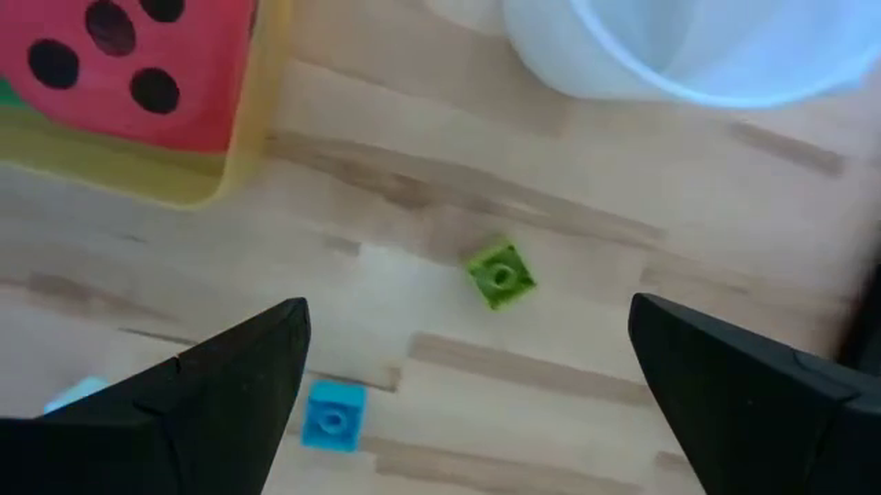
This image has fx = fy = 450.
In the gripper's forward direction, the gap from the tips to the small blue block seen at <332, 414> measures 110mm.
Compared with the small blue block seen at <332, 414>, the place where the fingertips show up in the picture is higher.
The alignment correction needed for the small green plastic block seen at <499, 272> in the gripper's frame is 24mm right and 49mm down.
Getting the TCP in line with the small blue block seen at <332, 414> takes 71mm left and 126mm down.
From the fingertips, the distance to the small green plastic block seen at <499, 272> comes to 148mm.
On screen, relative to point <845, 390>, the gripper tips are higher.
